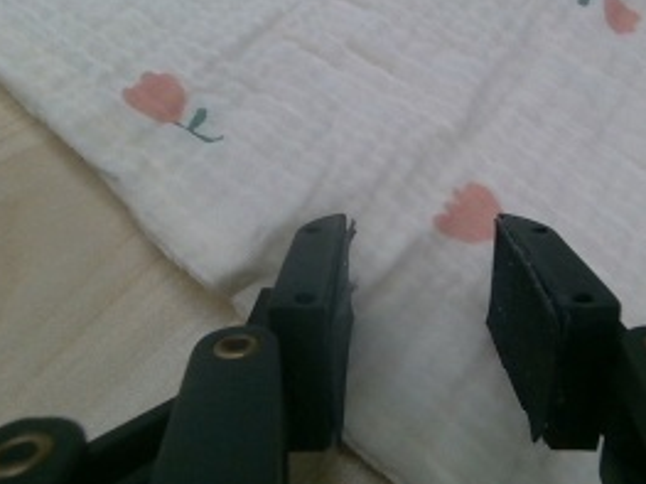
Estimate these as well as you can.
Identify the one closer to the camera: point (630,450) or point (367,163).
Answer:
point (630,450)
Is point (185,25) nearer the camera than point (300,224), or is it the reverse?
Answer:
point (300,224)
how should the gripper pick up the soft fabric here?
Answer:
pinch a fold or edge gently
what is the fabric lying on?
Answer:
the fabric is lying on a light wood-look surface.
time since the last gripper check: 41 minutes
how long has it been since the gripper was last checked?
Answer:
41 minutes
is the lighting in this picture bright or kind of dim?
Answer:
kind of dim
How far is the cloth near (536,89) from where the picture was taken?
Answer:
14.0 cm
